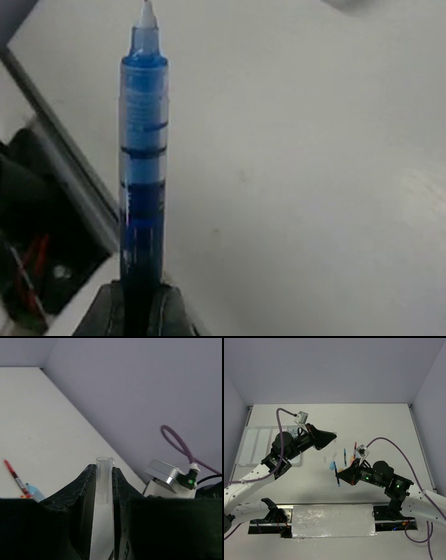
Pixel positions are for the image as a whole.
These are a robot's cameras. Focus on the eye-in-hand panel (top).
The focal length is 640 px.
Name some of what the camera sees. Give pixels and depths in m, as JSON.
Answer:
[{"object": "pen", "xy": [145, 146], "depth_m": 0.125}]

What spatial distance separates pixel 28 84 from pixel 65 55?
55mm

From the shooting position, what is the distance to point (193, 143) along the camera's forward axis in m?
0.462

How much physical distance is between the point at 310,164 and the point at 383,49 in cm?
8.1

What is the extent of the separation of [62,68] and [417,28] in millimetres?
348

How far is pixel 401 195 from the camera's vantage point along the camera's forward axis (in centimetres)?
35.2

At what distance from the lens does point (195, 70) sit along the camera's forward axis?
19.46 inches

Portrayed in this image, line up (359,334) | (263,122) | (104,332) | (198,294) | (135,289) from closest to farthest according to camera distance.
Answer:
(104,332), (135,289), (359,334), (198,294), (263,122)

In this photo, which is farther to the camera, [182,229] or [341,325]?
[182,229]

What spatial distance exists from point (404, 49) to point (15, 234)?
1.048 ft

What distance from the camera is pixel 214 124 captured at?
45.9 centimetres

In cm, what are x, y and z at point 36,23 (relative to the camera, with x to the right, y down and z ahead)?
(-20.0, -15.4, 67.8)

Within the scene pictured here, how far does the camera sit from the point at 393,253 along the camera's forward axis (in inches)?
13.44

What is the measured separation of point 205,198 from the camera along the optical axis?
0.436m

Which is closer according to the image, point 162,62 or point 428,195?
point 162,62

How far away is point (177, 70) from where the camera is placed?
1.662 feet

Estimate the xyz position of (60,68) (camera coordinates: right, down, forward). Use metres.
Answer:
(-0.157, -0.095, 0.612)

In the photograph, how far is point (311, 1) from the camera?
45.1cm
